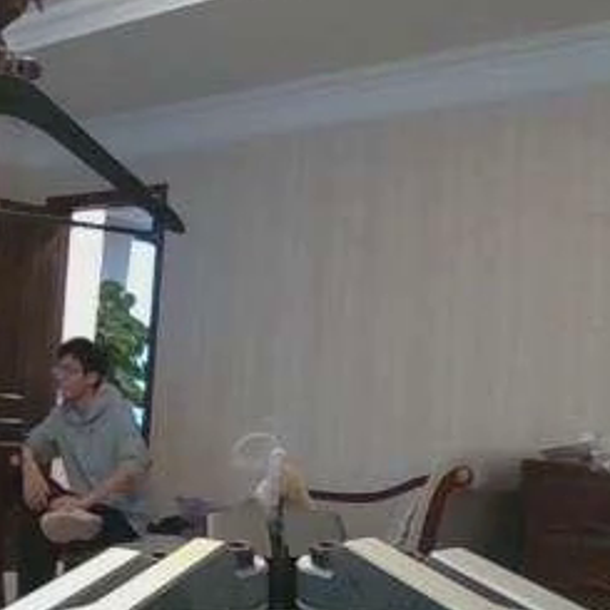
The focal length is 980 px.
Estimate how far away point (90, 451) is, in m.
4.041
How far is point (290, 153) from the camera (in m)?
4.587
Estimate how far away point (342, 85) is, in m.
4.406
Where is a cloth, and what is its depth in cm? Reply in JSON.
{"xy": [93, 439], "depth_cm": 405.5}
